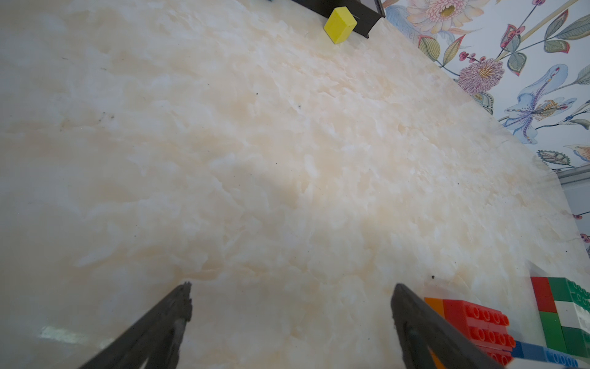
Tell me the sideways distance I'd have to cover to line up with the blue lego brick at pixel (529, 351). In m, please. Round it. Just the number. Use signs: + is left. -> -0.27
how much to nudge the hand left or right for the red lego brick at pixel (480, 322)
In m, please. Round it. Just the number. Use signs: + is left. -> -0.18
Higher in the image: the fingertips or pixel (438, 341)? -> the fingertips
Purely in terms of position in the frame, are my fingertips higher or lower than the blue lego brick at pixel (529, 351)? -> higher
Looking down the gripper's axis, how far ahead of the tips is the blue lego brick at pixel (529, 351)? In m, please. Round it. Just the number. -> 0.06
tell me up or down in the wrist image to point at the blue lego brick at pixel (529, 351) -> down
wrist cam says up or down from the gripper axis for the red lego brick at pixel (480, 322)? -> down
